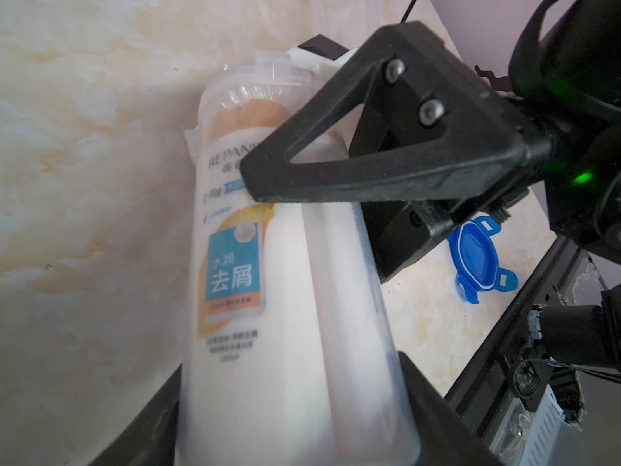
dist the orange cap at <246, 117> to the point at <6, 407>: 17.4 cm
dist the white bottle at <235, 323> to the point at <315, 353>: 2.4 cm
dist the point at <32, 435> to the point at <375, 46>: 22.6 cm
dist the point at <158, 369> to the point at <71, 149>: 14.3 cm
lens-to-point at <158, 369> distance: 15.4 cm
distance from camera to the point at <375, 46>: 9.7 cm
farthest of the white bottle at <235, 323> and the orange cap at <246, 117>: the orange cap
